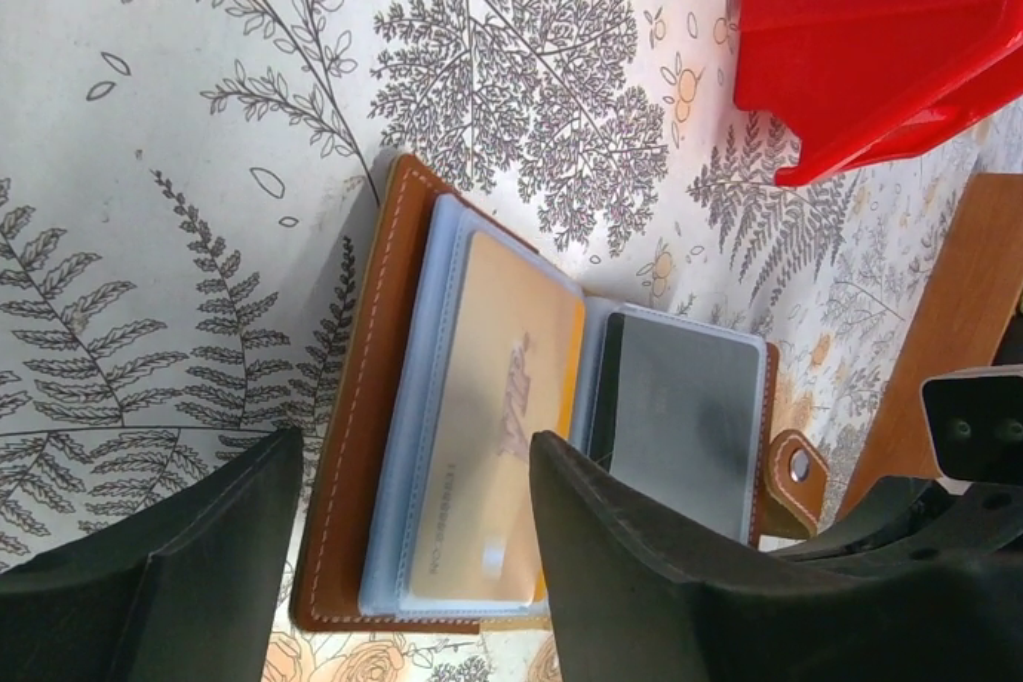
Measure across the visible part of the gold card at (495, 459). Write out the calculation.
Physical size ~ 8.5 cm
Edge pixels: (474, 601), (527, 258)
Size in the image = sqrt((527 - 474)**2 + (601 - 258)**2) = 347 px
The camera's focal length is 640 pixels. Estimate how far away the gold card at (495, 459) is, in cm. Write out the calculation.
Distance = focal length * physical size / size in the image = 640 * 8.5 / 347 = 15.7 cm
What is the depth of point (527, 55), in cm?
16.4
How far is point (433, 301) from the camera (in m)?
0.143
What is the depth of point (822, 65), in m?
0.199
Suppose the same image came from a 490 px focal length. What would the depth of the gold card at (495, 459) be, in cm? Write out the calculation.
Distance = focal length * physical size / size in the image = 490 * 8.5 / 347 = 12.0 cm
